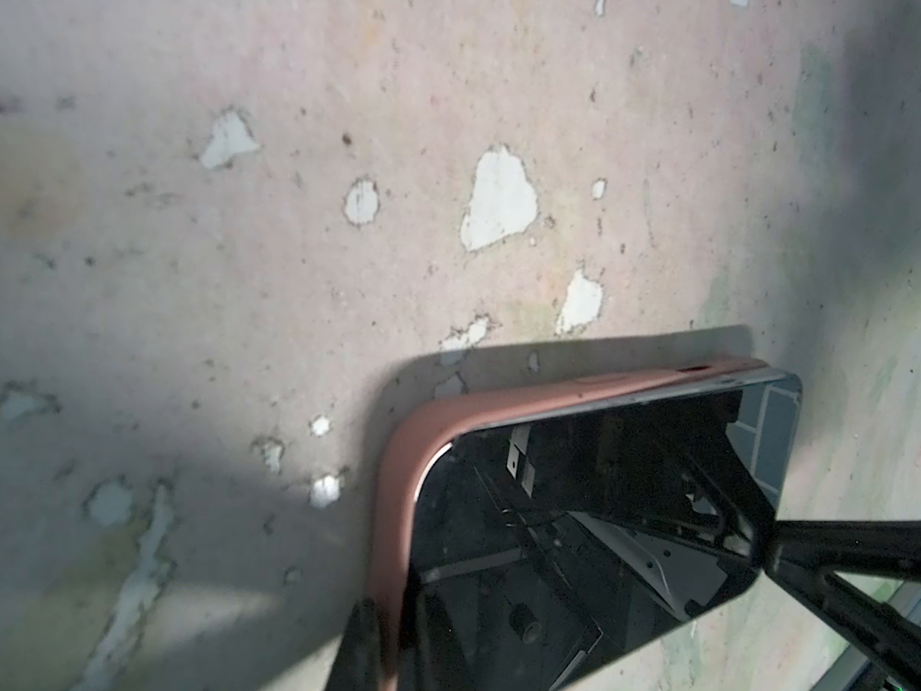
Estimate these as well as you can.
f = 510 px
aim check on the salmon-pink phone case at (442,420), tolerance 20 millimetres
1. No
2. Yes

1

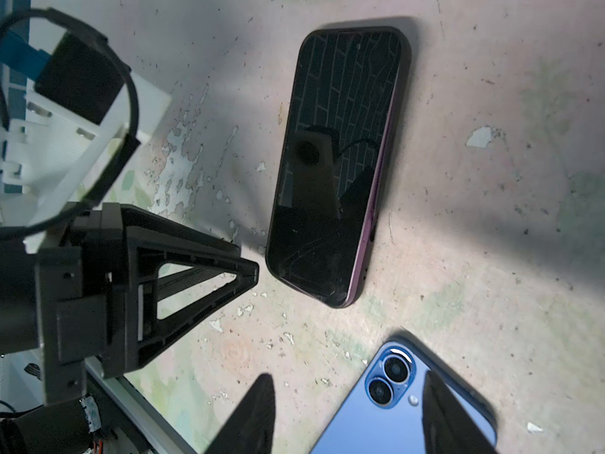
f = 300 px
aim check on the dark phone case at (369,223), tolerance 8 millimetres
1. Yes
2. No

2

